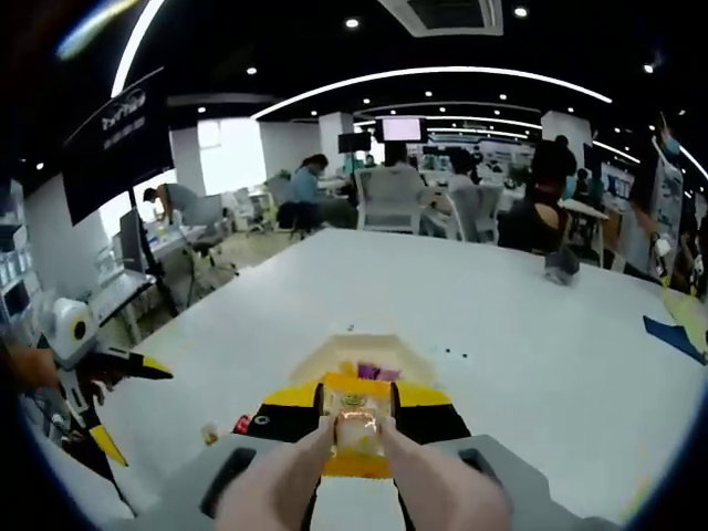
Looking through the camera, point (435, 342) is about 40.9 cm away.
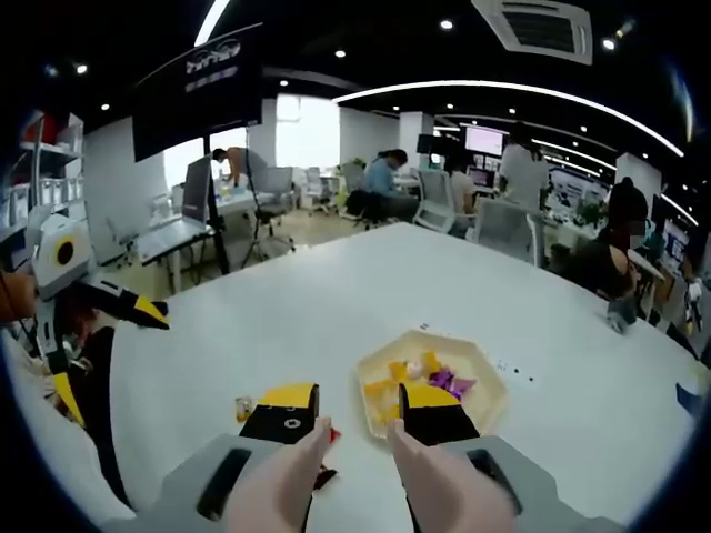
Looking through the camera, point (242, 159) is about 275.1 cm away.
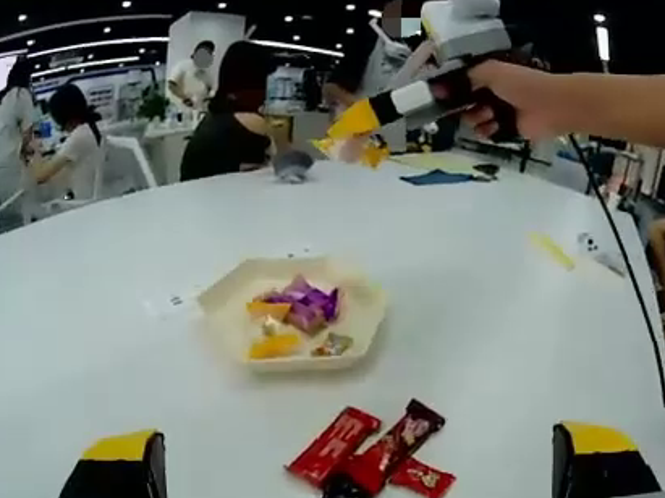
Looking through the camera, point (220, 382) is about 29.4 cm away.
